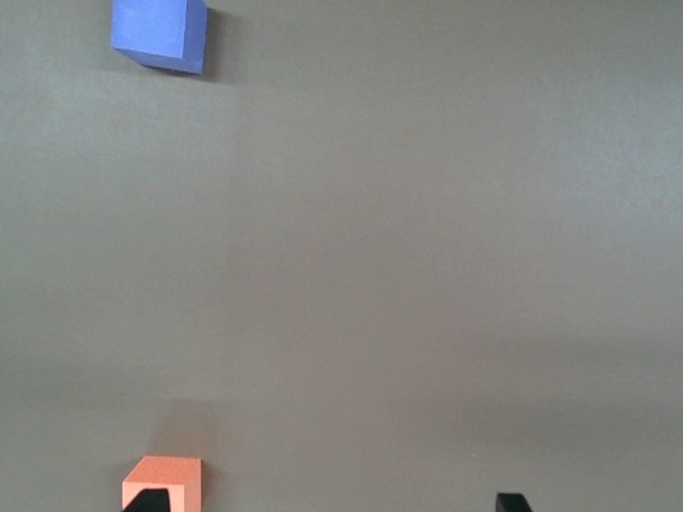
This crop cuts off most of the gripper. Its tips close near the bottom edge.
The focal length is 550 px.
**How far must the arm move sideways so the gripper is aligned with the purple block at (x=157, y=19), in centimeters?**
Left 16.6 cm

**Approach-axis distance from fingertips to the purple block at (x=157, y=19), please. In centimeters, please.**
Around 32.5 cm

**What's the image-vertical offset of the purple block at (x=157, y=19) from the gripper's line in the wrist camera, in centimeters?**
Up 25.9 cm

